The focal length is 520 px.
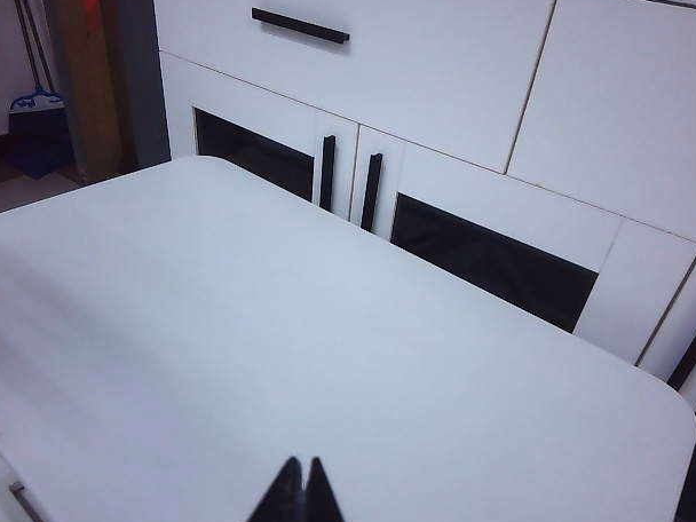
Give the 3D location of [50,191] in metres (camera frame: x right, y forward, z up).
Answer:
(-1.229, 2.171, 0.287)

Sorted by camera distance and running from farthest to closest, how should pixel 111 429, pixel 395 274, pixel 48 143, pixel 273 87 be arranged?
pixel 48 143
pixel 273 87
pixel 395 274
pixel 111 429

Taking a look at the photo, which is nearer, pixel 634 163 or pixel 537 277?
pixel 634 163

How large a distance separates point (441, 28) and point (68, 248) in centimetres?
47.2

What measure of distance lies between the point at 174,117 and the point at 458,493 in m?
0.76

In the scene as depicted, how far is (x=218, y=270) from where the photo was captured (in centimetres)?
57.8

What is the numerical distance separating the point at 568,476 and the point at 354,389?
7.18 inches

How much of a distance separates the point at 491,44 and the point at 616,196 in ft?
0.65

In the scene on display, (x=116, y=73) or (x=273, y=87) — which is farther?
(x=116, y=73)

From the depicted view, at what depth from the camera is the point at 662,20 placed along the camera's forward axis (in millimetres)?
435

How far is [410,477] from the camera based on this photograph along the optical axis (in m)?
0.39

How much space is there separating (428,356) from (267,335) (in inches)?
6.17

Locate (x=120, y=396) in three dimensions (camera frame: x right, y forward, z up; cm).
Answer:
(-18.5, 42.6, -11.0)

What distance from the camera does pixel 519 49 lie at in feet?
1.69

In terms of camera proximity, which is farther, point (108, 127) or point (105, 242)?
point (108, 127)

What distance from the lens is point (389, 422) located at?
43.2 cm

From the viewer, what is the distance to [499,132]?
561 millimetres

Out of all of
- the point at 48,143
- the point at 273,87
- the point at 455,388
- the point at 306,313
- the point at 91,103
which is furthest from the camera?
the point at 48,143

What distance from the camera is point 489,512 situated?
37.6 centimetres

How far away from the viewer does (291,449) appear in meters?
0.40

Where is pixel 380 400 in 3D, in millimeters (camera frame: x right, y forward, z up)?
(28, 451, -121)

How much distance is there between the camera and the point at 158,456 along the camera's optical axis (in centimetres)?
38.6

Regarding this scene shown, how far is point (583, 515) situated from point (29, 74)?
8.773ft
